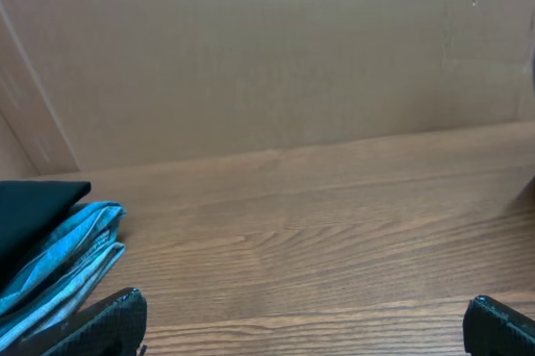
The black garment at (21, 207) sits 14.2 inches from the gripper's fingertips.
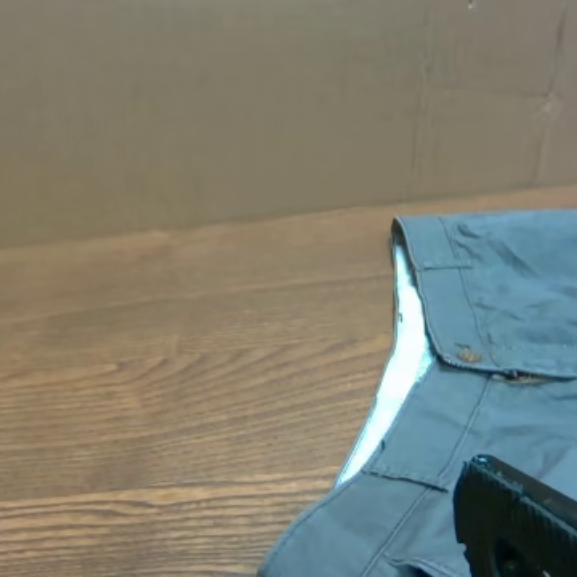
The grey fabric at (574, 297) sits 16.0 inches from the gripper's fingertips.
